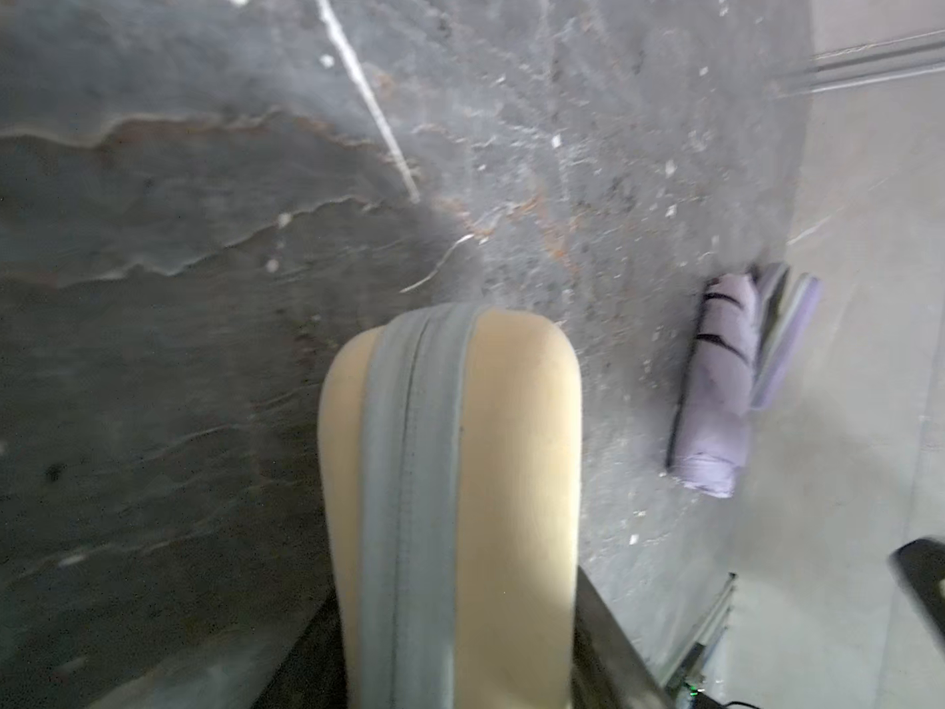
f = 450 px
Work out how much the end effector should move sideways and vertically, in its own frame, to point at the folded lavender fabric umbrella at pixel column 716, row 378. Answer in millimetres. right: 192 millimetres; down: 84 millimetres
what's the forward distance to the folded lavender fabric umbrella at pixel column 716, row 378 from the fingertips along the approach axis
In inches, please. 8.9 inches
